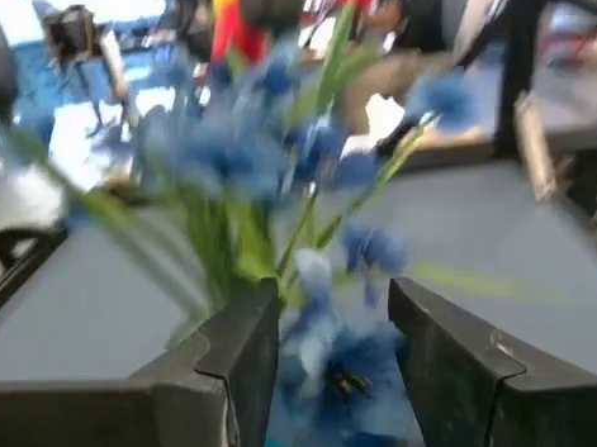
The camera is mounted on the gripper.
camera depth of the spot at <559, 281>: 0.424 meters.
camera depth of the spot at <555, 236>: 0.486 meters.
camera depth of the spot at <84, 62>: 3.495 meters.
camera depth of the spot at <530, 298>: 0.412 meters.
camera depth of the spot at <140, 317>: 0.472 meters.
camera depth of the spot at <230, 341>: 0.070 meters.
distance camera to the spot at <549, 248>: 0.470 meters.
